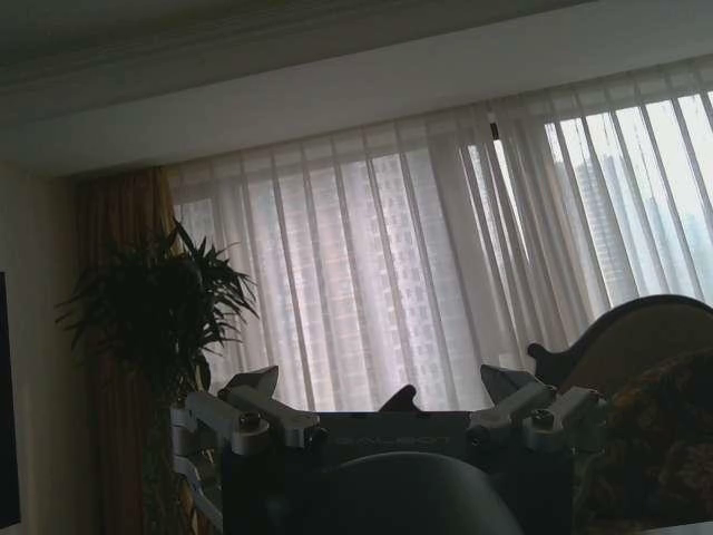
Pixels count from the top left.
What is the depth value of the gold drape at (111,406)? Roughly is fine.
2.3 meters
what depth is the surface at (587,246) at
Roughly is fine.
2.4 meters
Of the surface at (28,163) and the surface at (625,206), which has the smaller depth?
The surface at (28,163)
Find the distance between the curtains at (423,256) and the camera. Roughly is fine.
2.4 meters
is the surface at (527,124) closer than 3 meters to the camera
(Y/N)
Y
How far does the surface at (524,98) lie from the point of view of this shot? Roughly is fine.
2.6 meters
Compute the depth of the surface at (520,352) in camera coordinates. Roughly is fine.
2.3 meters
